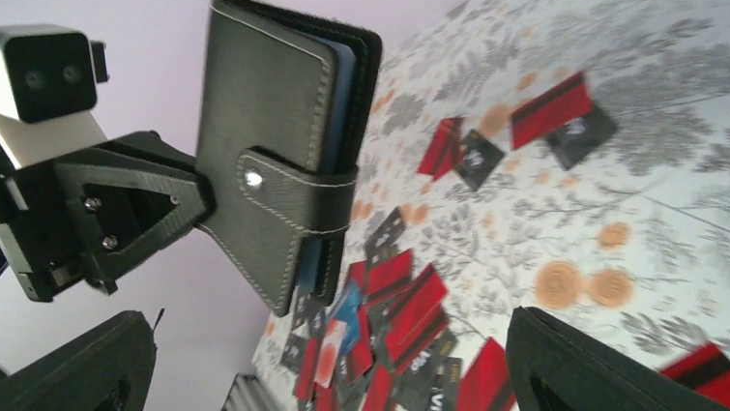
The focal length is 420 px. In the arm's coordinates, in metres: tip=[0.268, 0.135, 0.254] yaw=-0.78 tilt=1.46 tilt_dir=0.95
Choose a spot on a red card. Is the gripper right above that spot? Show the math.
Red card: at (561, 105)
Going straight down, the gripper lands: below the image
Gap right in the image ≈ 0.039 m
Gap up in the image ≈ 0.314 m
Image right, in the arm's axes = (cos(yaw), sin(yaw)) = (cos(-0.78), sin(-0.78)) = (0.711, -0.703)
Image up, in the arm's axes = (-sin(yaw), cos(yaw)) = (0.703, 0.711)
Move = gap right × image right + gap up × image up = 0.039 × (0.711, -0.703) + 0.314 × (0.703, 0.711) = (0.248, 0.196) m
New position = tip + move = (0.268, 0.135) + (0.248, 0.196) = (0.516, 0.331) m
Length of the move = √(0.248² + 0.196²) = 0.316 m
Lined up (within 0.02 m)? 0.316 ≥ 0.02, so no
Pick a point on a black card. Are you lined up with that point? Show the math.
Black card: at (484, 155)
Going straight down, the gripper lands: below the image
Gap right in the image ≈ -0.052 m
Gap up in the image ≈ 0.344 m
Image right, in the arm's axes = (cos(yaw), sin(yaw)) = (cos(-0.78), sin(-0.78)) = (0.711, -0.703)
Image up, in the arm's axes = (-sin(yaw), cos(yaw)) = (0.703, 0.711)
Move = gap right × image right + gap up × image up = -0.052 × (0.711, -0.703) + 0.344 × (0.703, 0.711) = (0.205, 0.281) m
New position = tip + move = (0.268, 0.135) + (0.205, 0.281) = (0.473, 0.416) m
Length of the move = √(0.205² + 0.281²) = 0.348 m
Lined up (within 0.02 m)? 0.348 ≥ 0.02, so no
